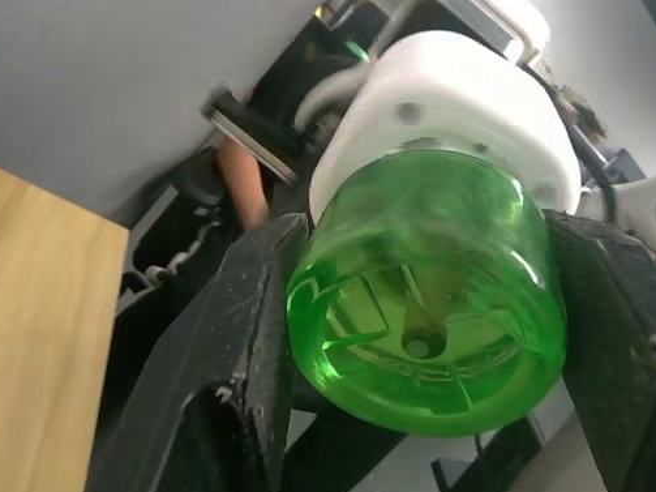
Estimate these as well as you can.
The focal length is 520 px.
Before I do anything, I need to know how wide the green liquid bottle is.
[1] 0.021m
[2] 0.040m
[2]
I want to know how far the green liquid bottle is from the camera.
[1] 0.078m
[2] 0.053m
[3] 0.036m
[1]
